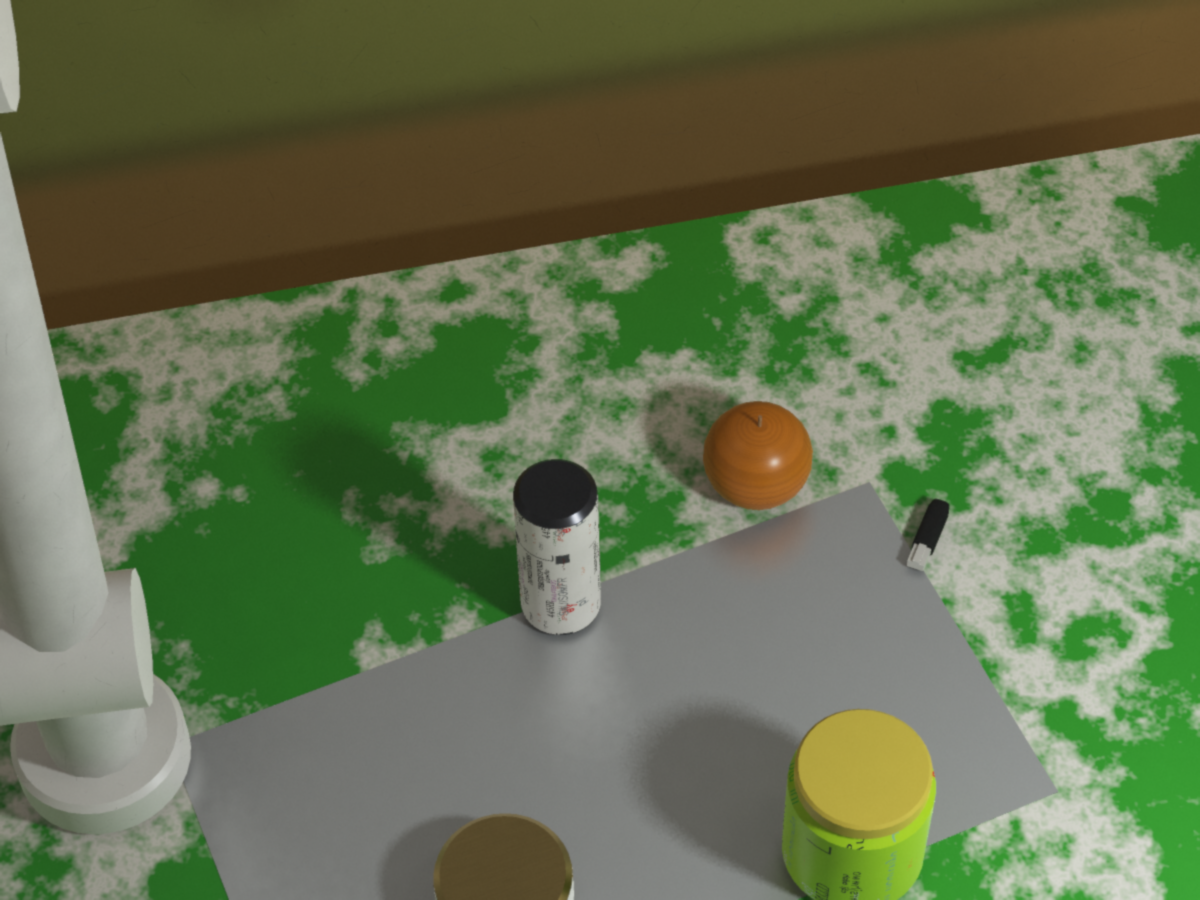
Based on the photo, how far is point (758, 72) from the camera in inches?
76.35

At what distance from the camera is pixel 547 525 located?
5.289ft

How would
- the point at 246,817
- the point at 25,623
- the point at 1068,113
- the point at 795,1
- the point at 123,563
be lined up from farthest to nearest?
1. the point at 1068,113
2. the point at 795,1
3. the point at 123,563
4. the point at 246,817
5. the point at 25,623

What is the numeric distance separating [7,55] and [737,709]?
66.1 centimetres

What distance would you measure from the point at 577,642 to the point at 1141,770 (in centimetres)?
37.3

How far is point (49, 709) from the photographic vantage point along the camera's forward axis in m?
1.531

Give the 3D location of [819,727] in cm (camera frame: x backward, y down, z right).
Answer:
(-155.1, 16.6, 13.1)

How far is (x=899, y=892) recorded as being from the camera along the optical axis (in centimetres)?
159.0

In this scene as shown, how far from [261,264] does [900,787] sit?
72.6cm

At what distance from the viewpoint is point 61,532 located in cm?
146.3

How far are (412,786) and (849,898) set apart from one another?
0.287 metres

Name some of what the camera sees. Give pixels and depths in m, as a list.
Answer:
- can [557,546]: 1.628 m

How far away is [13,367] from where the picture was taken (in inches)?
54.42

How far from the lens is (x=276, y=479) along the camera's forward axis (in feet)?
5.895

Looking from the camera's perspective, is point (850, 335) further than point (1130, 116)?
No

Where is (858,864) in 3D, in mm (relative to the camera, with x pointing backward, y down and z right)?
(-1541, 246, 153)

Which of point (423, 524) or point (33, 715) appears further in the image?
point (423, 524)

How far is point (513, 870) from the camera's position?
1.581 meters
